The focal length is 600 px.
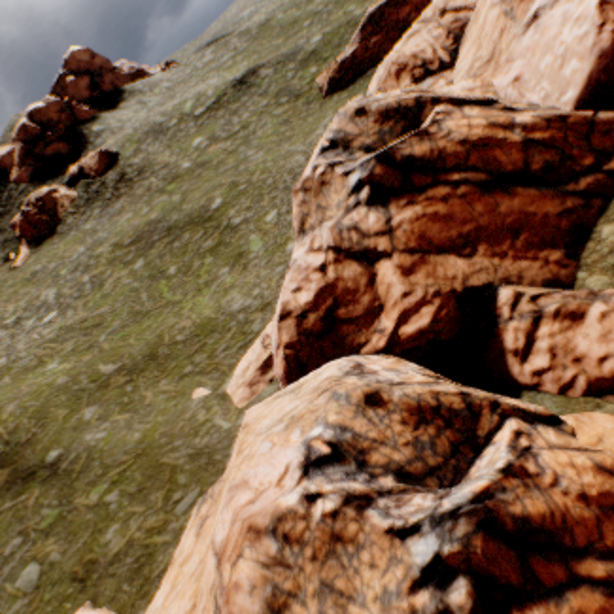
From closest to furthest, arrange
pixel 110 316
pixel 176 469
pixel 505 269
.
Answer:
1. pixel 505 269
2. pixel 176 469
3. pixel 110 316

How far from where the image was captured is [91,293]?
45483 mm

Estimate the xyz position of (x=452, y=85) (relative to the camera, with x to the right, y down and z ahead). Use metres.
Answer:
(8.07, -12.03, 33.97)

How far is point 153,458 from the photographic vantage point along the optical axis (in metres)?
26.7

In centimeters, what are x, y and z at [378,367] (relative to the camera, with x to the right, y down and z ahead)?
(212, 182, 1753)

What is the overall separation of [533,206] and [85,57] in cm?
6746

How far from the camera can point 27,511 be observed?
93.2 feet

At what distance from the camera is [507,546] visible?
11460 mm

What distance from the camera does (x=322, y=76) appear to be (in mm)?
51266

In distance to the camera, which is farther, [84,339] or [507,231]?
[84,339]

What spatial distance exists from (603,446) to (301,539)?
29.4 feet

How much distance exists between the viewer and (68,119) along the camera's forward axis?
68.1 meters

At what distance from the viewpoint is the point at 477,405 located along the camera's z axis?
15.7 m

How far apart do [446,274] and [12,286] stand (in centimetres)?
4580

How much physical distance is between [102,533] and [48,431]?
31.2 ft

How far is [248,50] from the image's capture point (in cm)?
6777

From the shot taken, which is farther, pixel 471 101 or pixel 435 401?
pixel 471 101

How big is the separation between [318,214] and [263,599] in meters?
16.6

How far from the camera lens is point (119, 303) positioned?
137 feet

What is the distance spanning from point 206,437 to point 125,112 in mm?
52943

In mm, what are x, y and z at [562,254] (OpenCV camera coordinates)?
(9299, -1870, 21687)

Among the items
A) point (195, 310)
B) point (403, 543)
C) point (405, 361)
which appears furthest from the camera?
point (195, 310)

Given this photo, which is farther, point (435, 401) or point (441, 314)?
point (441, 314)
